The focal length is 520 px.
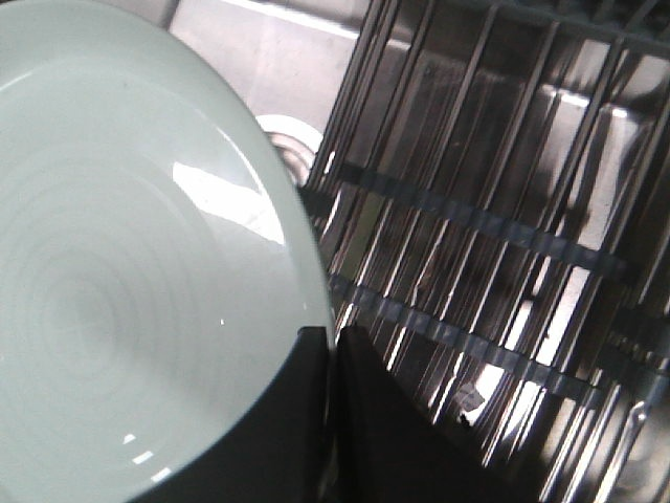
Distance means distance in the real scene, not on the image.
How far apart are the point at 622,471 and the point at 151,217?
0.23 m

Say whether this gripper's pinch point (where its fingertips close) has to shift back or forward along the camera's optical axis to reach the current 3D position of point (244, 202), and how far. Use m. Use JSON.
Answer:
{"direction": "forward", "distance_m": 0.023}

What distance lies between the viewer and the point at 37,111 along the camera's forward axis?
16.4 centimetres

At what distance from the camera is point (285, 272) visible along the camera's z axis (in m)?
0.14

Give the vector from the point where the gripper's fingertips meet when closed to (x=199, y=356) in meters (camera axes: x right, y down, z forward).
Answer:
(-0.039, 0.005, 0.029)

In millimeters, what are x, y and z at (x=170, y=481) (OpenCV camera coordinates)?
(-19, 29, 61)

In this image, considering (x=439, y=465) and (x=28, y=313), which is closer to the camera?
(x=439, y=465)

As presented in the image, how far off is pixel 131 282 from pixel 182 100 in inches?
2.21

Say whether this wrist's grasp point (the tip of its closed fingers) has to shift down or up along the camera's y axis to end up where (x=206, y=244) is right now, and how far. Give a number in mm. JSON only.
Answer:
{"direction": "up", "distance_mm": 28}

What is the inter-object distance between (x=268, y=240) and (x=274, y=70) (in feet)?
1.01

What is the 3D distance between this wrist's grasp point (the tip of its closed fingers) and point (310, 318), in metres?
0.02

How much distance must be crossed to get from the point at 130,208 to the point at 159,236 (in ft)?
0.04

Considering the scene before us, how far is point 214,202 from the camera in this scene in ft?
0.48

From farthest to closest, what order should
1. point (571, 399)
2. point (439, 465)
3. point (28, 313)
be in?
point (571, 399) > point (28, 313) > point (439, 465)

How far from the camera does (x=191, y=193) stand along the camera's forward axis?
149 mm

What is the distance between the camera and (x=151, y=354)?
0.15m

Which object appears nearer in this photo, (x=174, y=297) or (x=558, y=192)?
(x=174, y=297)

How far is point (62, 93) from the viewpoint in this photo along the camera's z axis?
16.0 cm

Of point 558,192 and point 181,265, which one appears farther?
point 558,192

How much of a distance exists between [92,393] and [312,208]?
5.94 inches

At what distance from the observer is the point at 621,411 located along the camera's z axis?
24.6cm

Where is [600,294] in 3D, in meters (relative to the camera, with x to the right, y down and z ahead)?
(0.137, 0.030, 0.271)

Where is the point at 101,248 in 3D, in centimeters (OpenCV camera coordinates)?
(-7.1, 0.4, 15.9)

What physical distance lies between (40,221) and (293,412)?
0.12m

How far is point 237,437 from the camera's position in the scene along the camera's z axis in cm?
7.3

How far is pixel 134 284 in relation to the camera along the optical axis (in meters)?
0.16

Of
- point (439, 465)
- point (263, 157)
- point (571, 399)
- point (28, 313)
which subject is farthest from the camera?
point (571, 399)
